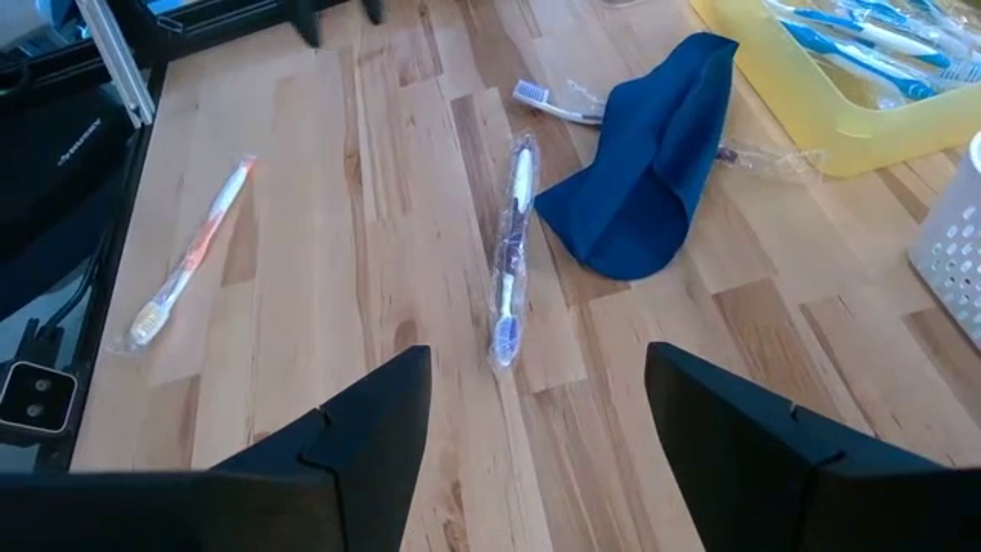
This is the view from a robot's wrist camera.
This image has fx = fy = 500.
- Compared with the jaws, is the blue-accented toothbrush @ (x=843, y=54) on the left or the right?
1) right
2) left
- 1
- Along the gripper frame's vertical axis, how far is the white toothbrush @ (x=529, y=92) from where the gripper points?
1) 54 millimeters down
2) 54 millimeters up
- 2
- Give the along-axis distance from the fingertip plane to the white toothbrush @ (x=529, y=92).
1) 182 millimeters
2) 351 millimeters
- 2
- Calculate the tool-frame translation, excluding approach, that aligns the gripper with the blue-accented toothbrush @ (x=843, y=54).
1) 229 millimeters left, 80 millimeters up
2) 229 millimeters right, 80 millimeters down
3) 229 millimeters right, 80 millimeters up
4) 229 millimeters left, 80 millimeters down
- 3
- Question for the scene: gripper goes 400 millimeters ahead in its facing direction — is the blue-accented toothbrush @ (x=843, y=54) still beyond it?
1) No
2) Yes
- 1
